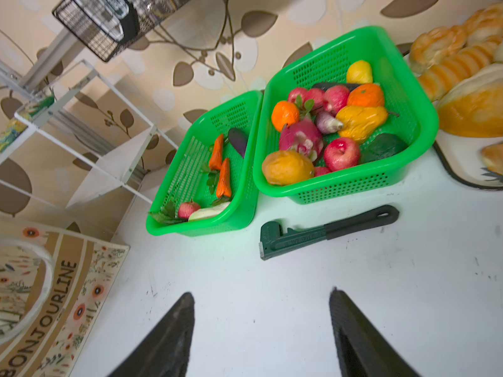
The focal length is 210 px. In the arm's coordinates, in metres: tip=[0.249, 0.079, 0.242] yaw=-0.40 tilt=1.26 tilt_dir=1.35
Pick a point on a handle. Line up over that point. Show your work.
Handle: pixel (380, 216)
Spot straight below the gripper: (358, 356)
Gap right in the image ≈ 0.079 m
Gap up in the image ≈ 0.150 m
Image right, in the arm's axes = (cos(yaw), sin(yaw)) = (cos(-0.40), sin(-0.40)) = (0.921, -0.389)
Image up, in the arm's axes = (-sin(yaw), cos(yaw)) = (0.389, 0.921)
Move = gap right · image right + gap up · image up = 0.079 · (0.921, -0.389) + 0.150 · (0.389, 0.921) = (0.131, 0.107) m
New position = tip + move = (0.249, 0.079) + (0.131, 0.107) = (0.380, 0.186) m
Length of the move = √(0.131² + 0.107²) = 0.169 m
Lined up before moving (within 0.02 m)? 0.169 ≥ 0.02, so no
